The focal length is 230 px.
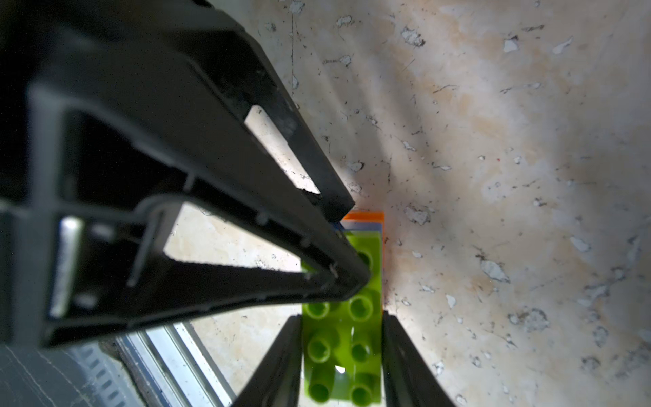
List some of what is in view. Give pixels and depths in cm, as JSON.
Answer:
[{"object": "green brick", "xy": [341, 335], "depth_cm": 9.1}]

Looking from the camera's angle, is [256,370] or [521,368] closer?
[256,370]

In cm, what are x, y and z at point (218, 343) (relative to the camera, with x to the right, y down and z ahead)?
(-9.5, 11.1, 18.8)

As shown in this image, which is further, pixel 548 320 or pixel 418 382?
pixel 548 320

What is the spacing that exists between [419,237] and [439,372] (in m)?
0.085

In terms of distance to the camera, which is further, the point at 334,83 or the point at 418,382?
the point at 334,83

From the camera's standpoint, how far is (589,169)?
0.398ft

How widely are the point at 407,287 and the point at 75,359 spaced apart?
31.4 cm

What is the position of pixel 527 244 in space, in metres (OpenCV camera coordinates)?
(0.111, 0.024, 0.131)

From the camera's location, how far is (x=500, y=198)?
0.433 feet

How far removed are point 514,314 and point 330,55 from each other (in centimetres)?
18.6

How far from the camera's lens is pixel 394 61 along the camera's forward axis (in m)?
0.137

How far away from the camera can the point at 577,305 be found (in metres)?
0.129

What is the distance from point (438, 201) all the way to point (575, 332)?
10.3 cm

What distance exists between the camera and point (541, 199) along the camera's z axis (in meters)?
0.128

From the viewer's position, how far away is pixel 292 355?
3.16 inches

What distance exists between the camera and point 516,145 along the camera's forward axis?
5.01 inches

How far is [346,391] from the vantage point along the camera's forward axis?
0.290ft
